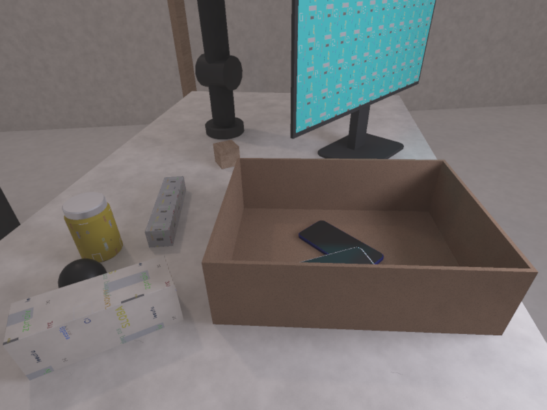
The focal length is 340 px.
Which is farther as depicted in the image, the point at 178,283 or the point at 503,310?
the point at 178,283

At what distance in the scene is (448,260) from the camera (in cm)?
57.9

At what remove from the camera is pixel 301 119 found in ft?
2.323

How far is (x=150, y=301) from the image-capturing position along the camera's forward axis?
44.4cm

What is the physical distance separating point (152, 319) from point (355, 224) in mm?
408

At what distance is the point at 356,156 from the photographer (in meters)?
0.915

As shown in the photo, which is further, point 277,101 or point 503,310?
point 277,101

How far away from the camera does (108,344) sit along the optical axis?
0.446 m

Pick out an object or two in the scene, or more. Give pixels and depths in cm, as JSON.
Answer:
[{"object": "phone", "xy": [335, 240], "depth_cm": 61.5}, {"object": "monitor", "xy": [353, 65], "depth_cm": 77.2}, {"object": "jar", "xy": [92, 226], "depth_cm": 55.0}, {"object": "cube", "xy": [226, 154], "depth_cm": 87.0}]

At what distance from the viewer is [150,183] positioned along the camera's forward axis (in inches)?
32.69

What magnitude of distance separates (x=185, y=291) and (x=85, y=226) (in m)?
0.195

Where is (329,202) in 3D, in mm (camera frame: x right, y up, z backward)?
(117, 5, -704)

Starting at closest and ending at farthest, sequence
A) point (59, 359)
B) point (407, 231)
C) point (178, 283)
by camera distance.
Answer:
point (59, 359) < point (178, 283) < point (407, 231)

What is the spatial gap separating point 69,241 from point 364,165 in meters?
0.590

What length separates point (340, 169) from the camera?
2.165 feet

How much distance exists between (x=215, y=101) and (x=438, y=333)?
844 mm

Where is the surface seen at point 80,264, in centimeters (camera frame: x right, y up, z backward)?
(-28.6, -8.7, -49.6)

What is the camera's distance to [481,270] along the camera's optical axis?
396 millimetres
